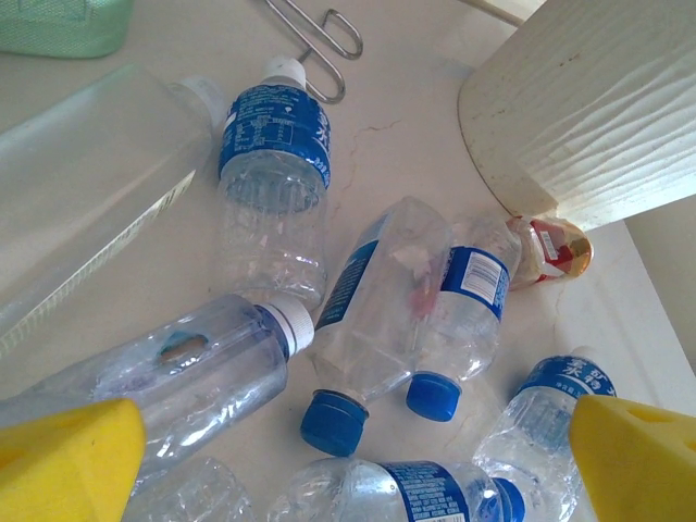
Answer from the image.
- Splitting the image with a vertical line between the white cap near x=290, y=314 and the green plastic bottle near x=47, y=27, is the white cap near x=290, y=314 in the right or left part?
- Right.
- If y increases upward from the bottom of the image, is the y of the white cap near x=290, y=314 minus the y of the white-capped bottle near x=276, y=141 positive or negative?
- Negative.
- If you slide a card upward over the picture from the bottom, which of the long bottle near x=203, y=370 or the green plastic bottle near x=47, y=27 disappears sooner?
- The long bottle.
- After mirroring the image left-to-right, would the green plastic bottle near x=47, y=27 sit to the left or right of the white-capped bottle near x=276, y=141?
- Right.
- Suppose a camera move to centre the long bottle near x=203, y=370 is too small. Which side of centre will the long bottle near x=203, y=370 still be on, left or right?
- Left.
